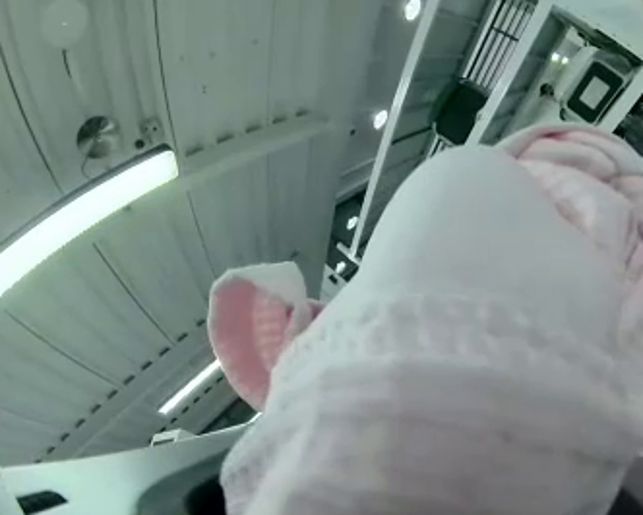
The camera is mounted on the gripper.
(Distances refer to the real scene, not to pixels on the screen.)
The Euclidean distance from the point at 260,146 to the point at 570,99 measures 73.8 inches.
In the depth comparison of the point at 599,57 and the point at 239,88, the closer one is the point at 599,57.
The camera is separated from the point at 423,28 by 40.8 inches.
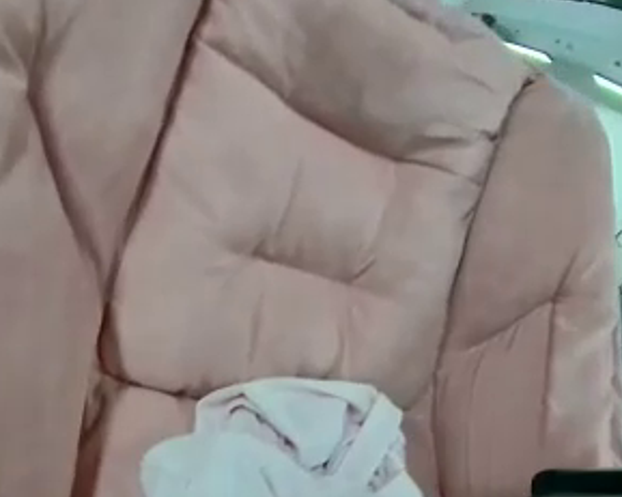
The Euclidean distance from the point at 343,377 to the point at 425,437 measures 5.0 inches.
In the depth comparison of the point at 18,356 and the point at 425,437, the closer one is the point at 18,356.
The camera is separated from the point at 321,317 by 12.8 inches.
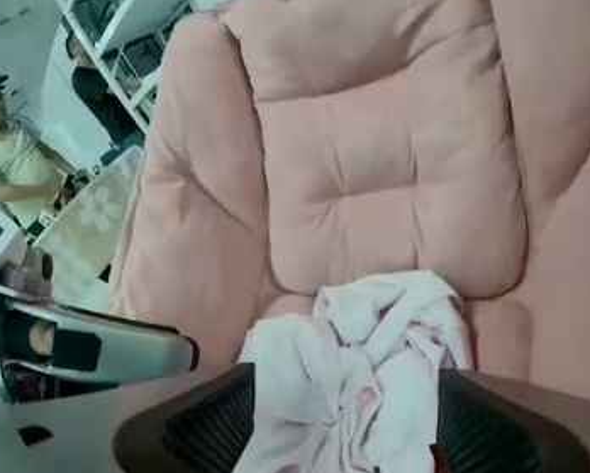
The Euclidean distance from the point at 360,34 to the seat seen at 499,322 measures 13.8 inches.
In the depth comparison of the point at 317,114 and the seat seen at 499,322, the closer one is the seat seen at 499,322.
The camera is separated from the point at 234,263 by 14.6 inches.
